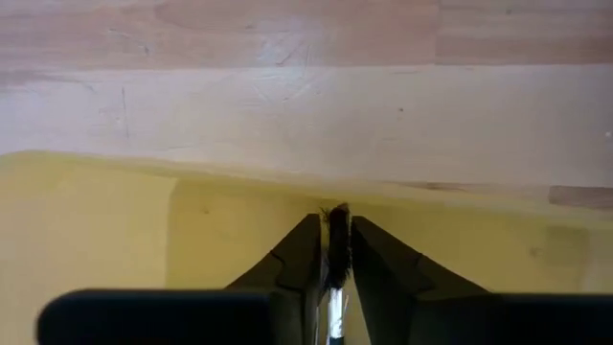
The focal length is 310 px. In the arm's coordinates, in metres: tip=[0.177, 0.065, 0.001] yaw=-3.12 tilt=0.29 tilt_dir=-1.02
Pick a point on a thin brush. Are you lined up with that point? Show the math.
Thin brush: at (337, 219)
Where the gripper would land: (337, 227)
Gap right in the image ≈ 0.000 m
Gap up in the image ≈ 0.002 m
Image right, in the arm's axes = (cos(yaw), sin(yaw)) = (cos(-3.12), sin(-3.12)) = (-1.000, -0.022)
Image up, in the arm's axes = (-sin(yaw), cos(yaw)) = (0.022, -1.000)
Move = gap right · image right + gap up · image up = 0.000 · (-1.000, -0.022) + 0.002 · (0.022, -1.000) = (0.000, -0.002) m
Goal = tip + move = (0.177, 0.065) + (0.000, -0.002) = (0.177, 0.063) m
Length of the move = √(0.000² + (-0.002)²) = 0.002 m
Lined up (within 0.02 m)? 0.002 < 0.02, so yes
